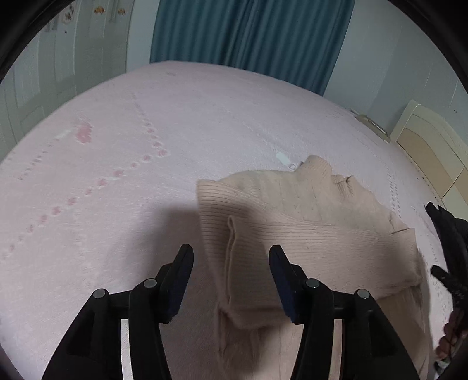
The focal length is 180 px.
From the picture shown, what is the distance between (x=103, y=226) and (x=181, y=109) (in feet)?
1.018

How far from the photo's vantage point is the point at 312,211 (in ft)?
0.751

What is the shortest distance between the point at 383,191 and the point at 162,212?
0.501 metres

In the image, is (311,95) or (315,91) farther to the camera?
(315,91)

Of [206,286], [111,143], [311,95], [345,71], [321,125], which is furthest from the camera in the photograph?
[345,71]

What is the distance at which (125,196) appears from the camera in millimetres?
183

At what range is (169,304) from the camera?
66 millimetres

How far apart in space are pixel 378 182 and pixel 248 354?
515 millimetres

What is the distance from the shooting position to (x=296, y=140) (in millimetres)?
369

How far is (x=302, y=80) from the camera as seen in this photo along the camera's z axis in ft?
4.869

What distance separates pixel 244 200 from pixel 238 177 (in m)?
0.082

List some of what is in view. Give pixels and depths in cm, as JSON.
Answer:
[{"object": "beige knit sweater", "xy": [307, 234], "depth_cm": 15.6}, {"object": "pink bedspread", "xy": [117, 175], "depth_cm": 19.9}]

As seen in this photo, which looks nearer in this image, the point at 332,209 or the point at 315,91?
the point at 332,209

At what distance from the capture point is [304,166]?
275 millimetres

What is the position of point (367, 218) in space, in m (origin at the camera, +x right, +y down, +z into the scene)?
(0.234, 0.029, 0.245)

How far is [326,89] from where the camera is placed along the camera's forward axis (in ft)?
5.015

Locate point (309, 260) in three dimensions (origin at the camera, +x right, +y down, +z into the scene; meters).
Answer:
(0.071, 0.053, 0.146)

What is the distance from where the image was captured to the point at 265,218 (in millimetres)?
154
